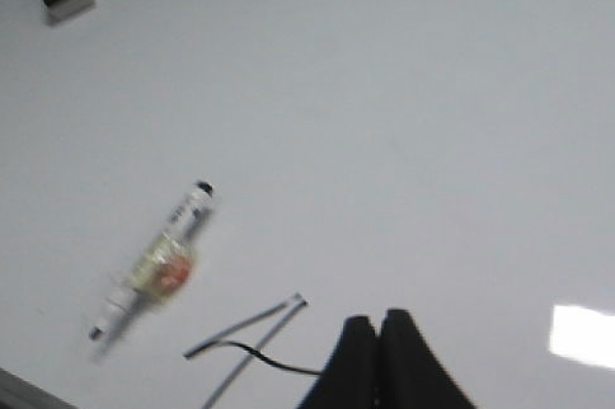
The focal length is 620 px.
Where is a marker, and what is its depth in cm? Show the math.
Pixel: (162, 271)
Edge pixels: (141, 254), (181, 285)
Apparent size = √((181 - 141)² + (285 - 254)²) = 51 px
Physical size ≈ 3.4 cm
Depth = focal length · physical size / apparent size = 620 · 3.4 / 51 = 41.3 cm
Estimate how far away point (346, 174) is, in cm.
45.5
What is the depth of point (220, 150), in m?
0.511
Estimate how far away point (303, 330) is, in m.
0.382
